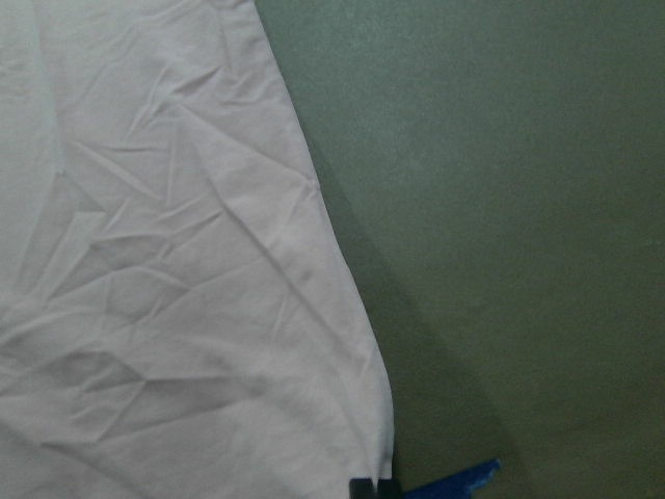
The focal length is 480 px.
(1) What's the distance to the point at (69,259) from the camera position (cm)? Leave out the unit.
Solution: 21.8
(2) What's the camera depth reading for the point at (44,375) (cm)? Leave out the unit.
Solution: 20.5
(3) I'm trying to tell which is farther from the camera, the point at (72,47) or the point at (585,171).
Solution: point at (72,47)
